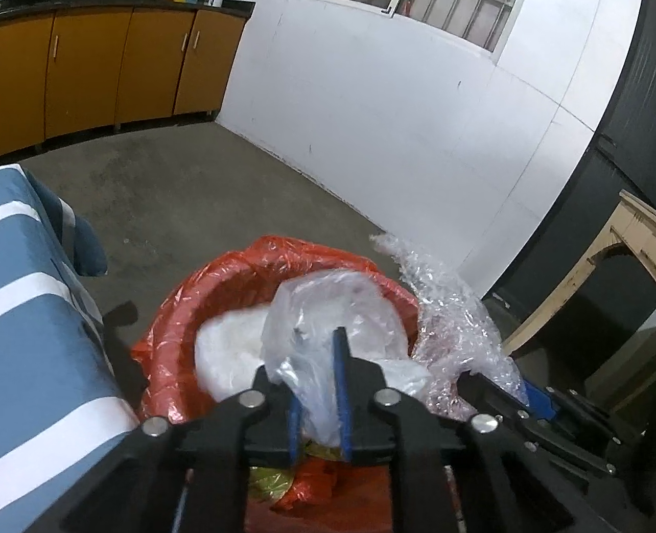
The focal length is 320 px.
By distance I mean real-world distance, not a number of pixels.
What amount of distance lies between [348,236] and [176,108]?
129.1 cm

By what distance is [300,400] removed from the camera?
0.090m

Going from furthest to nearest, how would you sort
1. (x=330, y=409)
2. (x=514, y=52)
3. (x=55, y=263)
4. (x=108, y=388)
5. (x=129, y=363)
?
(x=514, y=52) > (x=129, y=363) > (x=55, y=263) > (x=108, y=388) > (x=330, y=409)

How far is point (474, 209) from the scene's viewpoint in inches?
48.67

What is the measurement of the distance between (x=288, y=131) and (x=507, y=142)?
3.677ft

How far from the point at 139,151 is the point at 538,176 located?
182.6 centimetres

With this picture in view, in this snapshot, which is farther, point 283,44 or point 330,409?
point 283,44

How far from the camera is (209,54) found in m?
1.444

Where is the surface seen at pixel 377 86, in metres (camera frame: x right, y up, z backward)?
(0.233, 0.824, -1.260)

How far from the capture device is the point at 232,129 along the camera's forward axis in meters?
1.833

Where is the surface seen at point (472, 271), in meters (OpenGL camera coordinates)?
(0.666, -0.022, -1.346)

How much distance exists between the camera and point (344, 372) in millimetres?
96

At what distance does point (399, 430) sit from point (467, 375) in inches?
4.13

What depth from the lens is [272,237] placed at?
1.057 feet

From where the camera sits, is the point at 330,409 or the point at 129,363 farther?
the point at 129,363

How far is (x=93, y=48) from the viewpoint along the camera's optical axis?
34.59 inches

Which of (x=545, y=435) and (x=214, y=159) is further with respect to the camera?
(x=214, y=159)

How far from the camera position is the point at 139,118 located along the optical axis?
4.561 ft

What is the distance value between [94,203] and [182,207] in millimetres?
367

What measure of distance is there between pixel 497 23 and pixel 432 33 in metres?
0.392

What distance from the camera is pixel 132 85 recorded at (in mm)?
1203

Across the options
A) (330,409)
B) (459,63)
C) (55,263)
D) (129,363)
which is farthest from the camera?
(459,63)

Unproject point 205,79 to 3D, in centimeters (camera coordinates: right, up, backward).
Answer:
(-73.8, 113.2, -156.1)
